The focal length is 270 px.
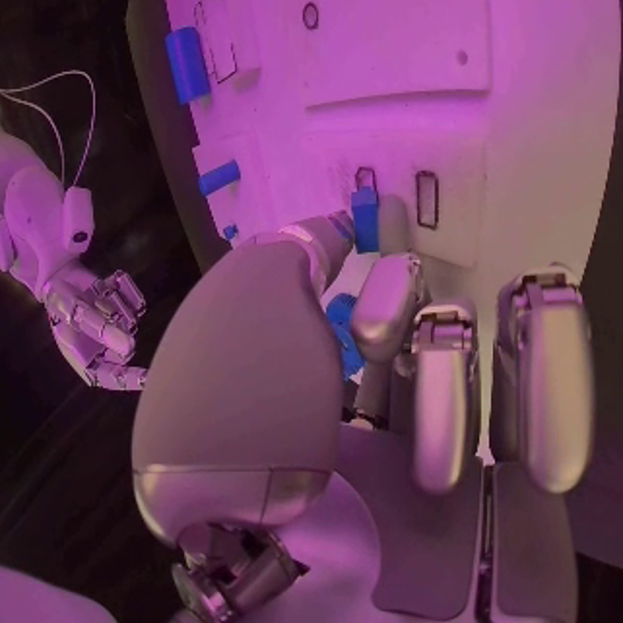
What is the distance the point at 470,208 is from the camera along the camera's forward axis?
100mm

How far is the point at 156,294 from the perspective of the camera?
104.2 centimetres

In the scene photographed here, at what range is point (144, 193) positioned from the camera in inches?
35.20

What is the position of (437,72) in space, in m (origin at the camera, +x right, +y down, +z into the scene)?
(0.048, -0.075, 0.078)

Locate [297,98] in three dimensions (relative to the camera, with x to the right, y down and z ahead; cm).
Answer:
(-1.1, -10.7, 14.5)

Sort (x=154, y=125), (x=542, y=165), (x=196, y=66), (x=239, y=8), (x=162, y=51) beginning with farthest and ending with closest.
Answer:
(x=154, y=125) > (x=162, y=51) > (x=196, y=66) > (x=239, y=8) > (x=542, y=165)

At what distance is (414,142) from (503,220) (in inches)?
1.98

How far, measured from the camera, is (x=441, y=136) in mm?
93

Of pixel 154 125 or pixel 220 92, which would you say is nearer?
pixel 220 92

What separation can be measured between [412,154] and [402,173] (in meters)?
0.010

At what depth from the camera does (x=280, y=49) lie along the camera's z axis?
0.436ft

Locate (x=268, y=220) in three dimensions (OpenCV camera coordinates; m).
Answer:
(-0.040, -0.066, 0.235)

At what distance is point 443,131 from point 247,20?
0.482 ft

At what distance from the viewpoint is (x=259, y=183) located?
0.217 meters

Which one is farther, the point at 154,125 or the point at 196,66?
the point at 154,125

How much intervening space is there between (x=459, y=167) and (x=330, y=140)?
75 mm

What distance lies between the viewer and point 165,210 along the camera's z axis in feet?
3.211

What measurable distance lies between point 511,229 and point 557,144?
0.038 meters

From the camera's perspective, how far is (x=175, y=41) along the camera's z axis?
173 mm

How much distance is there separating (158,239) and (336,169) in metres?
1.094

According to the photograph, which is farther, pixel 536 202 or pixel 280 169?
pixel 280 169

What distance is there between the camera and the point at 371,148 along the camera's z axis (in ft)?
0.397

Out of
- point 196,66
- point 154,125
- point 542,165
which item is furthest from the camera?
point 154,125
